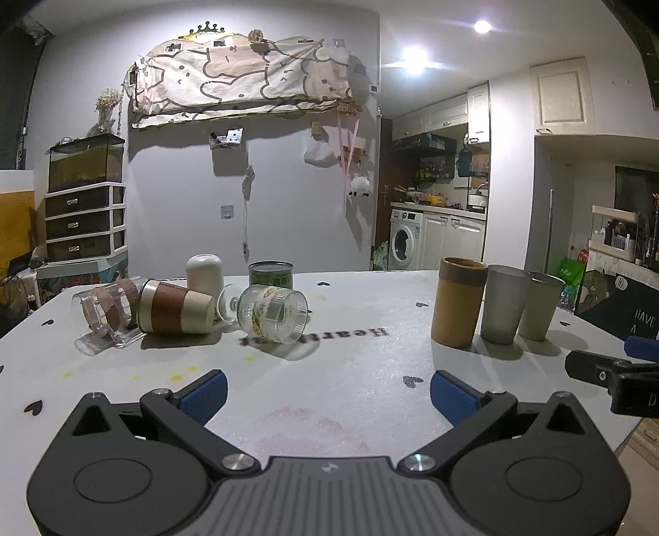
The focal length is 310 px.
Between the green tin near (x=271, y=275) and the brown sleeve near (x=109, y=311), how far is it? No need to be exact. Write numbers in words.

twenty-six centimetres

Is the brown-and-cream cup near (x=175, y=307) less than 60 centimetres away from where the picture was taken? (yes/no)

yes

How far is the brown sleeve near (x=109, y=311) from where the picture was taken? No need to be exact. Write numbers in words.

thirty-six centimetres

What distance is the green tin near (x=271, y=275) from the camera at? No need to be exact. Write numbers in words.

forty-seven centimetres

